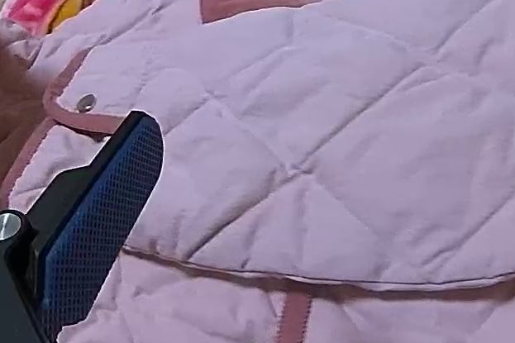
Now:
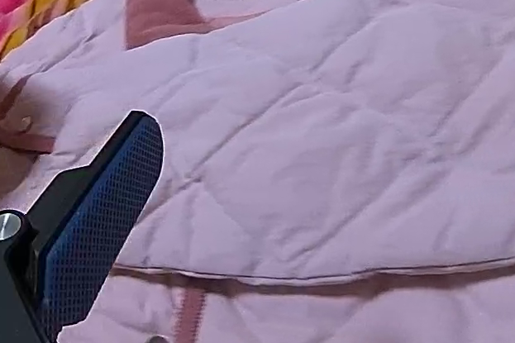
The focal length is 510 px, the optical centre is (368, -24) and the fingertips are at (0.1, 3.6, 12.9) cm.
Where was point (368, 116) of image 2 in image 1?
[503, 101]
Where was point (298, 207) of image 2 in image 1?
[433, 203]
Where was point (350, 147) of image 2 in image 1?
[488, 135]
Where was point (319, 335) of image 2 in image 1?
out of view
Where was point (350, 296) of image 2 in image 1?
[484, 300]
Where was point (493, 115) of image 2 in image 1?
out of view
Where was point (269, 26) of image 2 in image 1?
[377, 0]
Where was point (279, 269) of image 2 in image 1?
[412, 274]
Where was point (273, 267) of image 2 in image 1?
[405, 271]
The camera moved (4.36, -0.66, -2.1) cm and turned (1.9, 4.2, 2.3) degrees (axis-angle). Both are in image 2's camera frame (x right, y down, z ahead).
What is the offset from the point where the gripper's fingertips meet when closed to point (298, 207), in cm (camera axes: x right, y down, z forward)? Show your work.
Match in image 1: (433, 203)
Lens distortion: too large to triangulate
Estimated depth ≈ 19.3 cm
Right of the camera ≈ -2.9 cm
Down from the camera ≈ 9.5 cm
From the fingertips = (right, down, depth) - fingertips = (-2.9, 9.5, 19.3) - (0.1, 3.6, 12.9) = (-3.0, 5.9, 6.4) cm
If I closed now, would that point be between the fingertips? no
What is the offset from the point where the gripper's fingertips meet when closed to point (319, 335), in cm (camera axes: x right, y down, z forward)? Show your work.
Match in image 1: out of view, so can't triangulate
Estimated depth ≈ 16.5 cm
Right of the camera ≈ -1.9 cm
Down from the camera ≈ 14.3 cm
From the fingertips = (right, down, depth) - fingertips = (-1.9, 14.3, 16.5) - (0.1, 3.6, 12.9) = (-2.0, 10.7, 3.6) cm
If I closed now, would that point be between the fingertips? no
